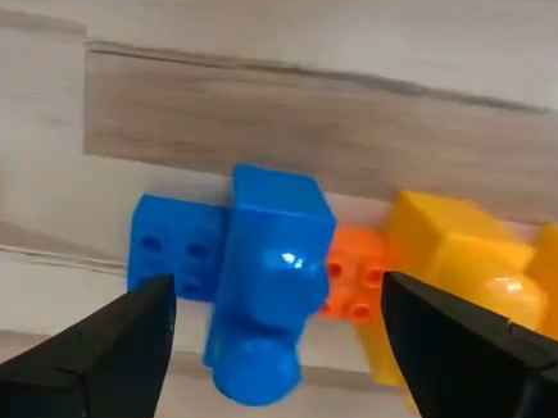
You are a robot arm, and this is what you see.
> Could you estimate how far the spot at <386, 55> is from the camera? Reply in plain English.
Seen from the camera, the spot at <386, 55> lies at a depth of 5.8 in.
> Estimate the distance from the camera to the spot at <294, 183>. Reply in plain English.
Looking through the camera, the spot at <294, 183> is about 5.9 in away.
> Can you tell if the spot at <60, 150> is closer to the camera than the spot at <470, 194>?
yes
